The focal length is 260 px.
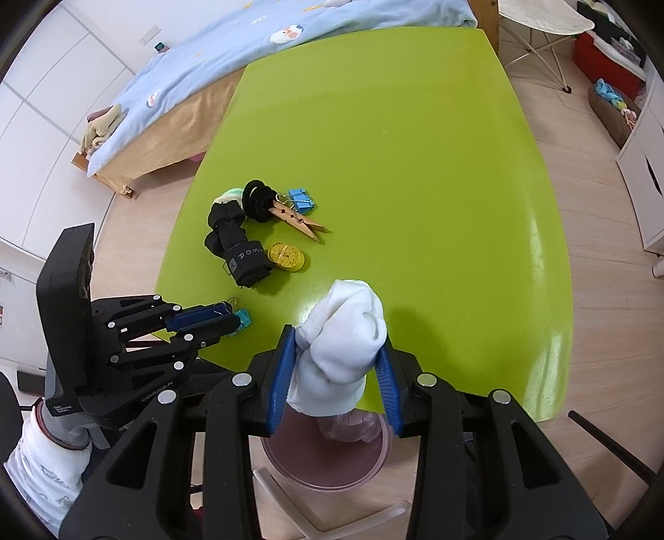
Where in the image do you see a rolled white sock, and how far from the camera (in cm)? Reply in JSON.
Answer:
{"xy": [345, 332], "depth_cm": 9.8}

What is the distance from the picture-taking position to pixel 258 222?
243mm

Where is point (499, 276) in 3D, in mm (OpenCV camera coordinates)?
(122, 5, 157)

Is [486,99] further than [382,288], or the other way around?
[486,99]

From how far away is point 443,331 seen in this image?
0.16 meters

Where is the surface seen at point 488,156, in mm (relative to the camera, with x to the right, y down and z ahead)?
(144, -103, 186)

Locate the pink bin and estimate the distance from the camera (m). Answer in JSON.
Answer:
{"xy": [323, 461], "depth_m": 0.389}

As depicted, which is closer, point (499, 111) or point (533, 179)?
point (533, 179)

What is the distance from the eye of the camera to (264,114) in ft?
1.02

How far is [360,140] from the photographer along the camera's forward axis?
235 mm

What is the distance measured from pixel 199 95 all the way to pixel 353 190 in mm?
657

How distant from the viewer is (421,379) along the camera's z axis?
0.08m

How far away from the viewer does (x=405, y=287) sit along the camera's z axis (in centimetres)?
17.8

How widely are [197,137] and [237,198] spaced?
2.424 feet

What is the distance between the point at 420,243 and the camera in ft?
0.61

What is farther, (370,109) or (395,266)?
(370,109)

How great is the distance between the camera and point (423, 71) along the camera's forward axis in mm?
245

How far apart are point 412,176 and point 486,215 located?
72 mm

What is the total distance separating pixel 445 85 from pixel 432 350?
0.963ft
